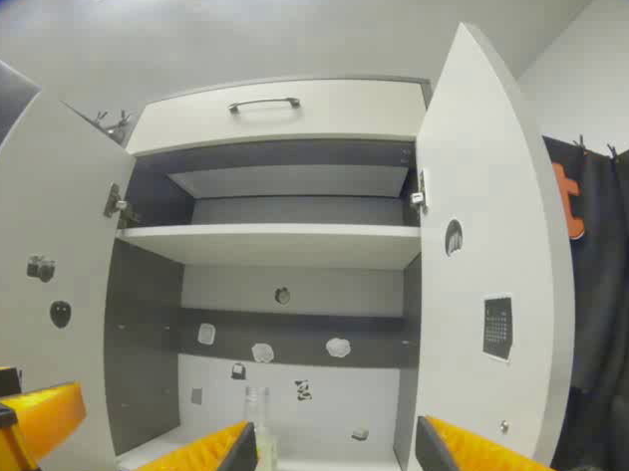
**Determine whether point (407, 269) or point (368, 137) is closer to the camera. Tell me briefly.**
Point (368, 137), it seems.

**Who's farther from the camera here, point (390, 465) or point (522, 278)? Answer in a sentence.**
That's point (390, 465).

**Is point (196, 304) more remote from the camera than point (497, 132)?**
yes

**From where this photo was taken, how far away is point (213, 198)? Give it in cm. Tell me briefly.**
Roughly 72.9 centimetres.

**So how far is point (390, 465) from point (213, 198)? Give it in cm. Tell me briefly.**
77.7 centimetres

